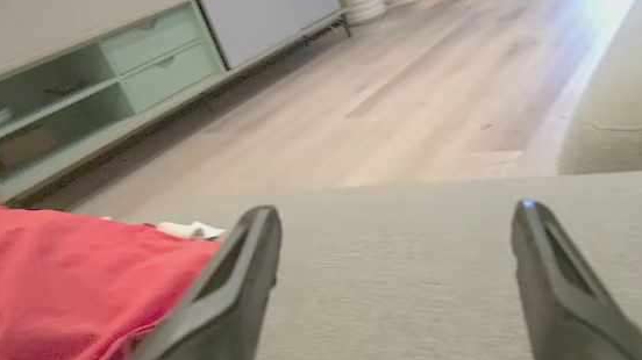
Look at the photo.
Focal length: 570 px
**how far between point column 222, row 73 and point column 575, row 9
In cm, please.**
144

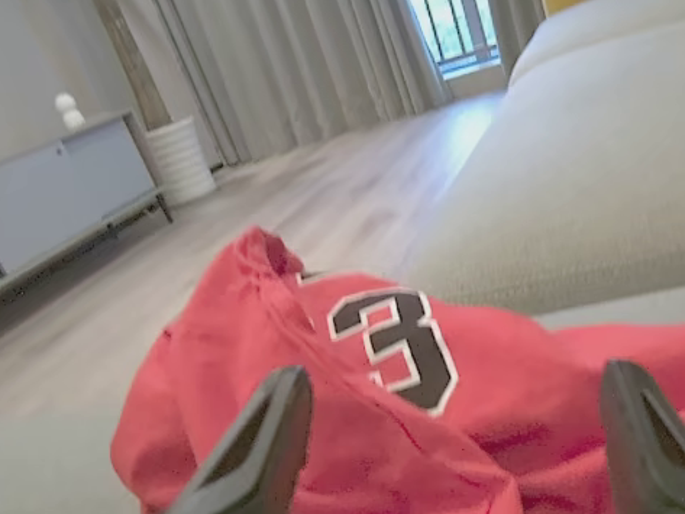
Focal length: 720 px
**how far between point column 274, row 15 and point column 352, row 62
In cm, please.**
46

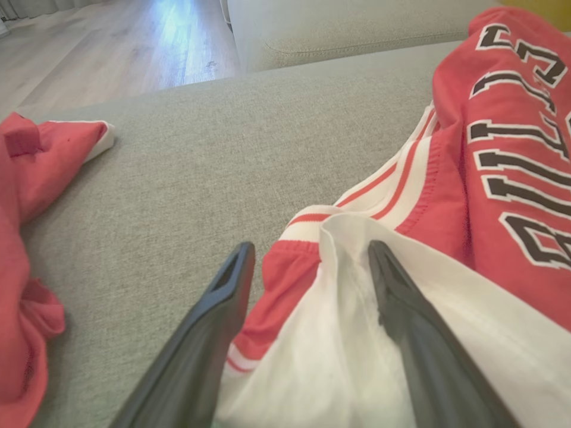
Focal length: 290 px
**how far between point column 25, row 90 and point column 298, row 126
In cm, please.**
181

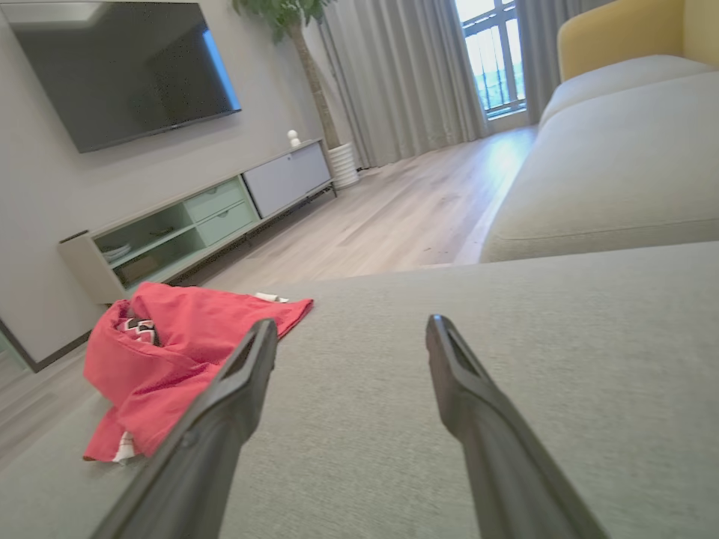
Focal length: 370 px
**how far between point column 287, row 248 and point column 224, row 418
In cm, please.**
222

